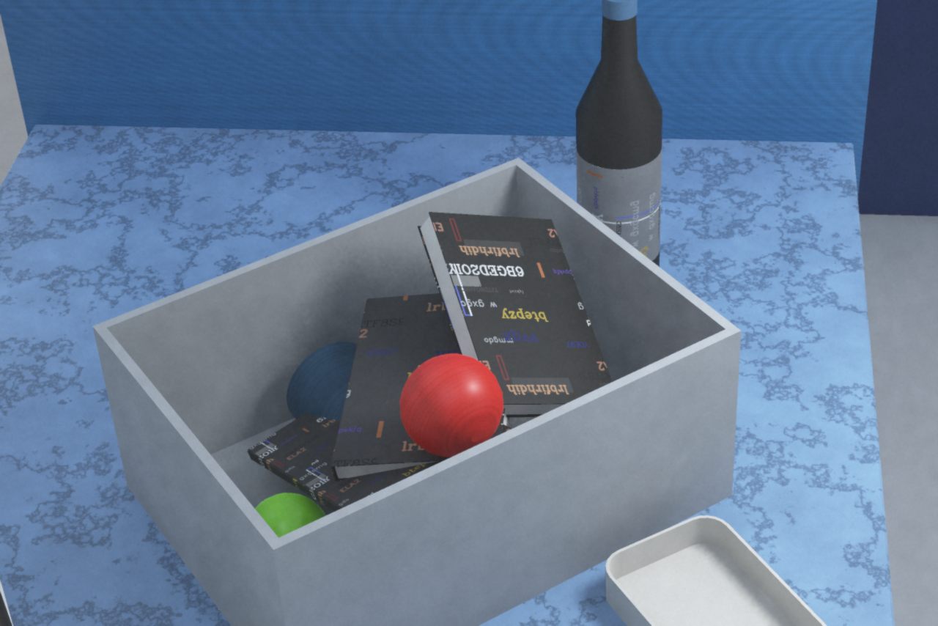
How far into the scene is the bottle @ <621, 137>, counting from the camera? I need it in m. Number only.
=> 1.59
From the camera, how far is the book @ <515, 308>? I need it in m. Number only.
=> 1.46
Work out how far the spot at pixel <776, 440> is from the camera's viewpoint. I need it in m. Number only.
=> 1.55
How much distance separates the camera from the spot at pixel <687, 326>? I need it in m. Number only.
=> 1.44
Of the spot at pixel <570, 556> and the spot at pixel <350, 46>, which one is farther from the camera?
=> spot at pixel <350, 46>
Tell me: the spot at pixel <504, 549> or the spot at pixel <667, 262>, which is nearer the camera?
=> spot at pixel <504, 549>
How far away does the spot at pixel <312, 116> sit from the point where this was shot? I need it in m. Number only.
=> 1.96
